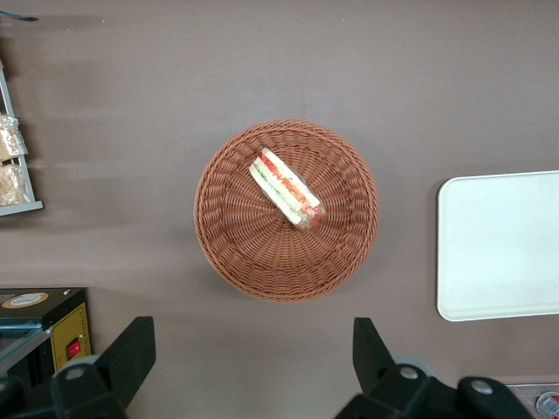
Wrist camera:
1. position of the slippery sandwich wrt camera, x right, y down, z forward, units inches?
[0.3, -1.4, 19.1]
